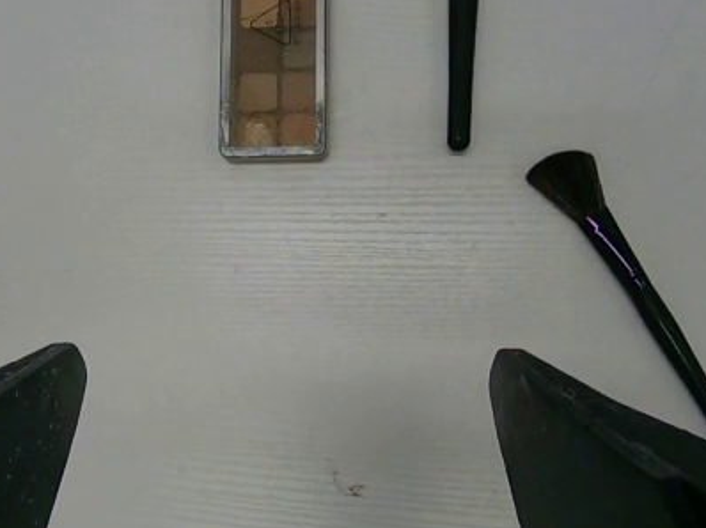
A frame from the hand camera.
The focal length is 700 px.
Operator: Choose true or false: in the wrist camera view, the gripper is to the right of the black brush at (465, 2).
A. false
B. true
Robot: A
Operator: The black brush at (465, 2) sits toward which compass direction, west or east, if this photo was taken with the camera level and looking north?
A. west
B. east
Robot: B
